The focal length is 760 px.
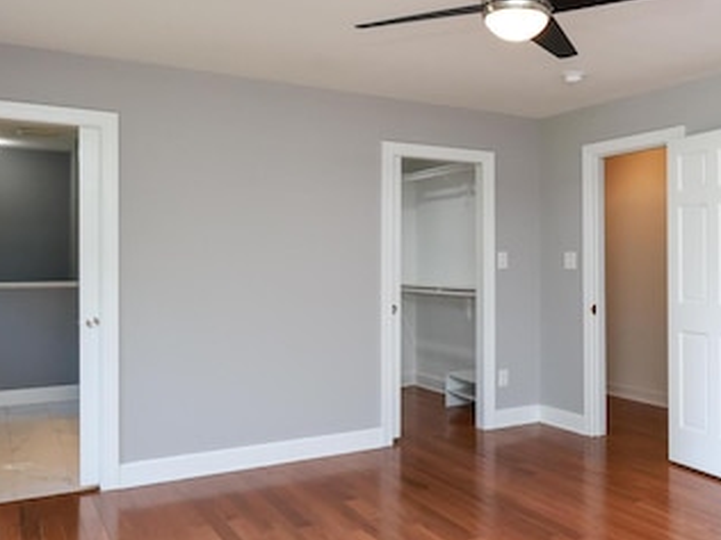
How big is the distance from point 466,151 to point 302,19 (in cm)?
215

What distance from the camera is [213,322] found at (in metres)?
4.70

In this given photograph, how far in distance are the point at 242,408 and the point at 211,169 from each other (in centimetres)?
144

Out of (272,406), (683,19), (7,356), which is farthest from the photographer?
(7,356)

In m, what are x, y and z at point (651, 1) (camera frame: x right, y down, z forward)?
(1.22, -1.14, 3.03)

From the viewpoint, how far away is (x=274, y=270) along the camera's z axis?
486 cm

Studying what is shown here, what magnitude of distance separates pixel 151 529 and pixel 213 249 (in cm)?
162

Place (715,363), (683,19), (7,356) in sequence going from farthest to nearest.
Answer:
(7,356) > (715,363) > (683,19)

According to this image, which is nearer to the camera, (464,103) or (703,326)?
(703,326)

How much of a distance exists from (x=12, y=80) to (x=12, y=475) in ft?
7.45

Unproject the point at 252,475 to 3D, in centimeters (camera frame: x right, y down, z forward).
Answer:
(-60, 120, 465)

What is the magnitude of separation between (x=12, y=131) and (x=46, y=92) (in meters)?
2.52

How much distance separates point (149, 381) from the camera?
4.56 m

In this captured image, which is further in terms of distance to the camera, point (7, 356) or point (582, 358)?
point (7, 356)

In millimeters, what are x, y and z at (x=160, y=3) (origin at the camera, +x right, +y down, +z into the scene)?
(-840, -1157, 3454)

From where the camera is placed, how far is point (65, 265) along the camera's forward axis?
831cm

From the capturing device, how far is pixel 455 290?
21.7 ft

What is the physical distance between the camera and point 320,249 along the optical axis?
4.97 m

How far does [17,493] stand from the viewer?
4.49 m

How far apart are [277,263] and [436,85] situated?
149 cm

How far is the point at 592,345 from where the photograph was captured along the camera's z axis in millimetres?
5245

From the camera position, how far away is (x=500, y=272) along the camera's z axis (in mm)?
5595

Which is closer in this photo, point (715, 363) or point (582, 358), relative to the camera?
point (715, 363)
